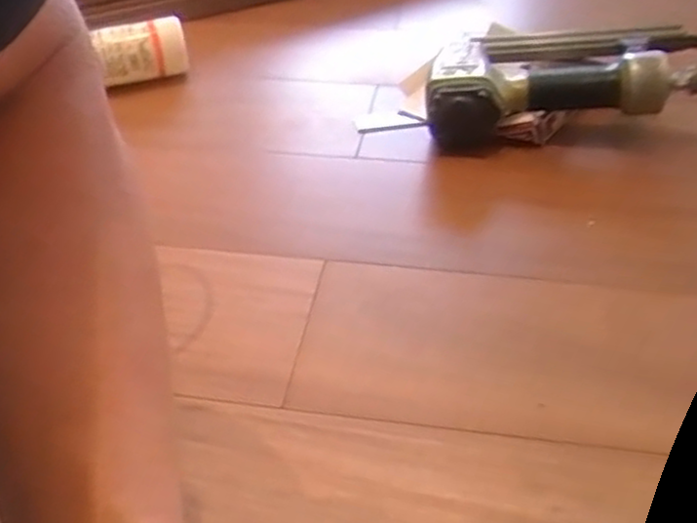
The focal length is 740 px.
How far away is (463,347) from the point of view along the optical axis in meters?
0.48

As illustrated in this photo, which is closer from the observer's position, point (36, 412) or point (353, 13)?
point (36, 412)

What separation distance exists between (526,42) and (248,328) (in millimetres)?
429

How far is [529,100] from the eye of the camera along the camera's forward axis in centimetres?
63.9

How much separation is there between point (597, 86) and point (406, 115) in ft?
0.56

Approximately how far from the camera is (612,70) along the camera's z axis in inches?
24.92

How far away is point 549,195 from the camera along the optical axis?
0.60 m

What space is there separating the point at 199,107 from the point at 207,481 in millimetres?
449

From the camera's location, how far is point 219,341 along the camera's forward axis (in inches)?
19.33

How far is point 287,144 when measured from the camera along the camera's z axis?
27.53 inches

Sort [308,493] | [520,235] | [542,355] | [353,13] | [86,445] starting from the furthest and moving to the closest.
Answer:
1. [353,13]
2. [520,235]
3. [542,355]
4. [308,493]
5. [86,445]

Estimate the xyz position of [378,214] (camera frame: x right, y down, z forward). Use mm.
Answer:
(24, -38, 587)

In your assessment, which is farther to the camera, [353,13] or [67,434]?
[353,13]

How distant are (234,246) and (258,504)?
227 mm

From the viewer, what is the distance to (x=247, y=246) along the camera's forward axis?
22.43 inches

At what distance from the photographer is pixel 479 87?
0.62 meters

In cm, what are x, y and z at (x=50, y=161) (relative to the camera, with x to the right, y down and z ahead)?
(-9.8, -3.3, 24.3)

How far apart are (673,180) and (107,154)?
0.51m

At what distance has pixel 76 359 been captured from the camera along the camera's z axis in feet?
0.78

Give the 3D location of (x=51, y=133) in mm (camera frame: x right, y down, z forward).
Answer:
(-99, -43, 244)

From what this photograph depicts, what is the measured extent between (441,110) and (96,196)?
1.447 ft

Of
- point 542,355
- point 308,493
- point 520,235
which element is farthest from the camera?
point 520,235

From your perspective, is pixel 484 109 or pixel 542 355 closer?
pixel 542 355
